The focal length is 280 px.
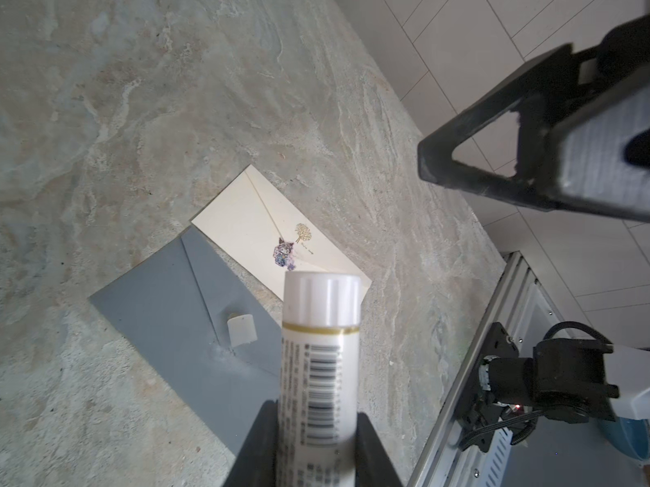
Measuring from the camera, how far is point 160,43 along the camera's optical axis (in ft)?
1.116

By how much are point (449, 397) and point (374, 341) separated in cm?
15.5

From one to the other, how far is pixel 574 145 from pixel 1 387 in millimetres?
338

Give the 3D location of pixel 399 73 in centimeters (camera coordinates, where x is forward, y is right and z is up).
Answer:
(63.7, 16.0, 34.6)

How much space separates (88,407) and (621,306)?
0.883m

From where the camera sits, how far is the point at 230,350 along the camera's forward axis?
0.876 ft

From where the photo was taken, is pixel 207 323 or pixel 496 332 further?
pixel 496 332

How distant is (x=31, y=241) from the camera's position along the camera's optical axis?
0.215 meters

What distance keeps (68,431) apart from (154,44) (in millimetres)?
390

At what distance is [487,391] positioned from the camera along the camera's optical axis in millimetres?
431

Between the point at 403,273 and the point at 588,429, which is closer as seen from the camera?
the point at 403,273

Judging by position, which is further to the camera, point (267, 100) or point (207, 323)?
point (267, 100)

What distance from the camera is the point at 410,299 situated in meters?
0.428

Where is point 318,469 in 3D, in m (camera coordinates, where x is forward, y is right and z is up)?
(0.066, -0.002, -0.053)

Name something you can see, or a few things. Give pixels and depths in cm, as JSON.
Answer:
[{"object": "white capped glue stick", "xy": [320, 338], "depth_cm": 7.7}, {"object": "small white block", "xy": [241, 332], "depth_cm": 26.2}]

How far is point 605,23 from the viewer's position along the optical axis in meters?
0.445

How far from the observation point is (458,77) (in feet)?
1.895

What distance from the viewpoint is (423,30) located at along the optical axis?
1.891ft
